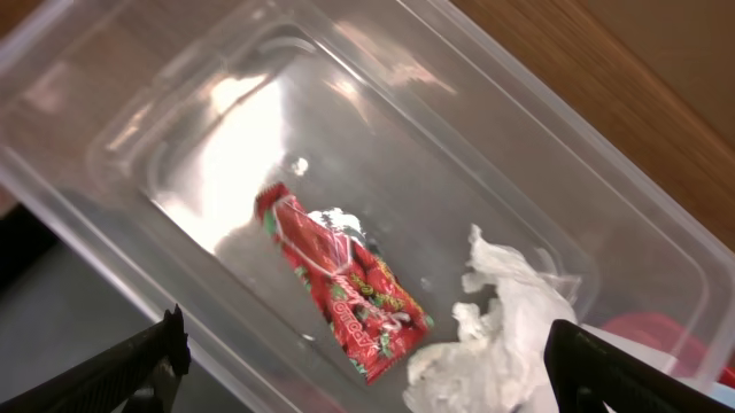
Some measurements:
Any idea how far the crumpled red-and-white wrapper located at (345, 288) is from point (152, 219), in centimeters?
Approx. 13.4 cm.
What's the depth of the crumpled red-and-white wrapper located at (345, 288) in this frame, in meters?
Approx. 0.235 m.
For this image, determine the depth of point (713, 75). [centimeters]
Approx. 27.5 cm.
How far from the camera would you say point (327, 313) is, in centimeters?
Approx. 23.3 cm.
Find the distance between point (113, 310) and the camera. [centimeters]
Approx. 23.2 cm.
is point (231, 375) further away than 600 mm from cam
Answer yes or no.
No.
